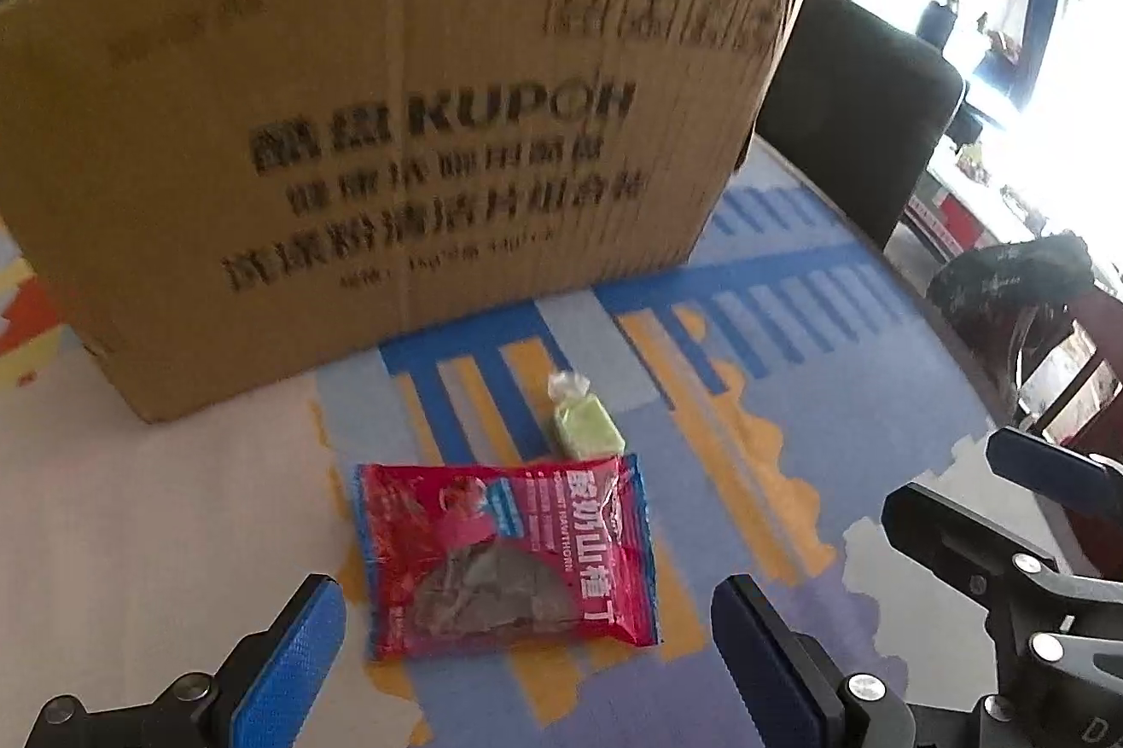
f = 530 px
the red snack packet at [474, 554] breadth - 4.7 cm.
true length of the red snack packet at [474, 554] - 7.9 cm.
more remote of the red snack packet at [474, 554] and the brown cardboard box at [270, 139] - The red snack packet.
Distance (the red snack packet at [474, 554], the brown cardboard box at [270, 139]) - 11.5 cm.
